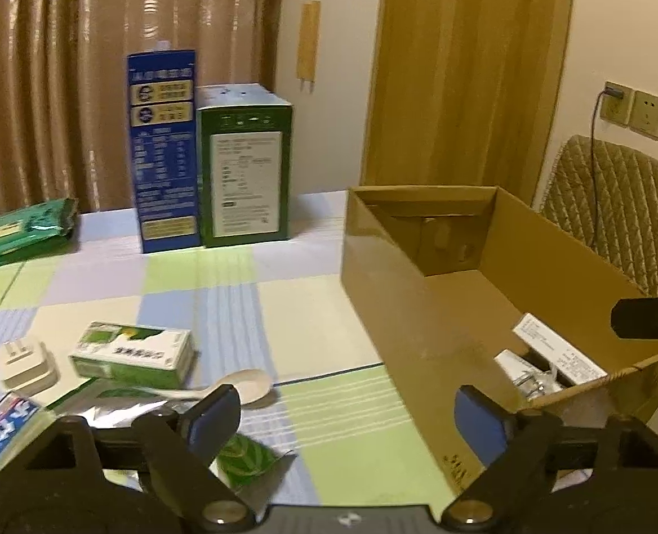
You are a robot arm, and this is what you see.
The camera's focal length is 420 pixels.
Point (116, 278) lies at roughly 0.504 metres from the camera.
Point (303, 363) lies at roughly 0.403 metres from the camera.
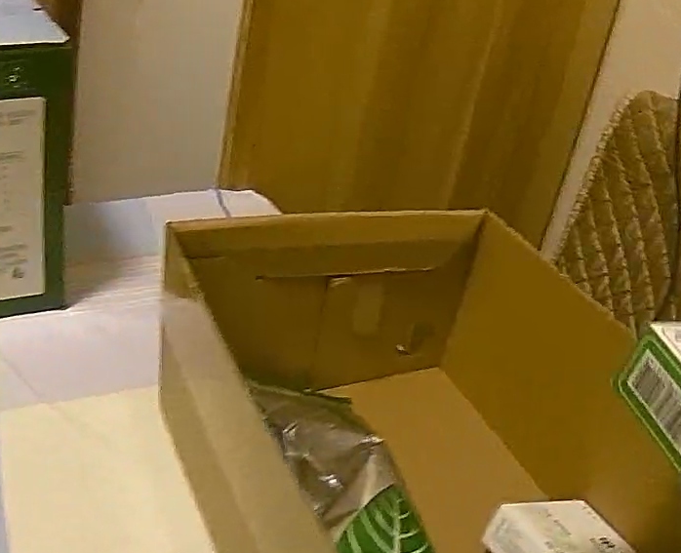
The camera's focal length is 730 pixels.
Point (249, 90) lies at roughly 0.694 metres from the camera.
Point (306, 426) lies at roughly 0.390 metres from the camera.
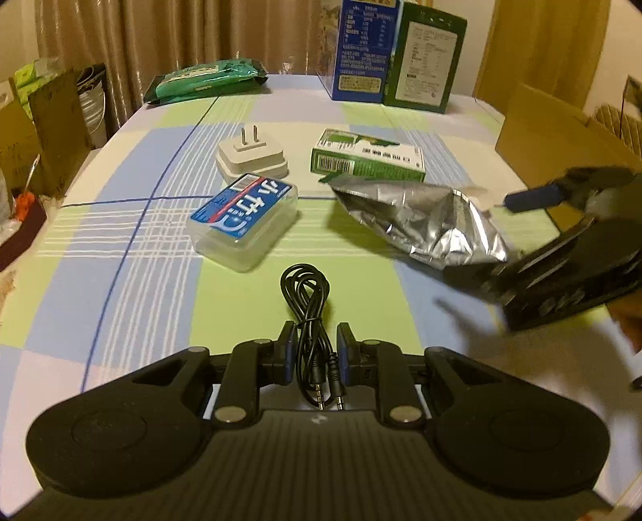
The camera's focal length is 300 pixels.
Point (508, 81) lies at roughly 0.581 metres from the camera.
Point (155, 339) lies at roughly 0.164 metres from the camera.
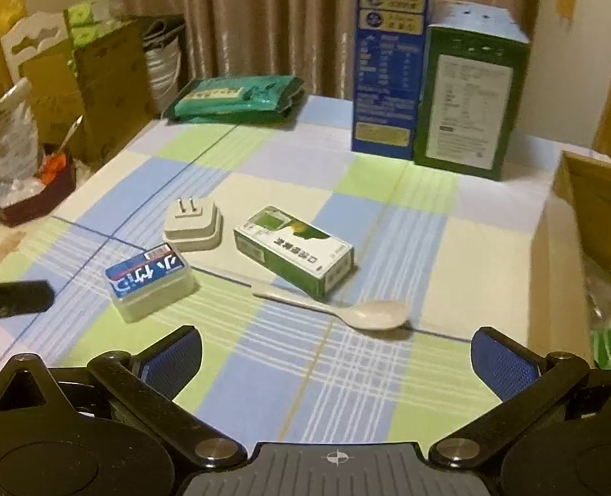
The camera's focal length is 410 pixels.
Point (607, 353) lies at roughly 0.255 metres from the camera.
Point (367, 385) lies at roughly 0.319 metres from the camera.
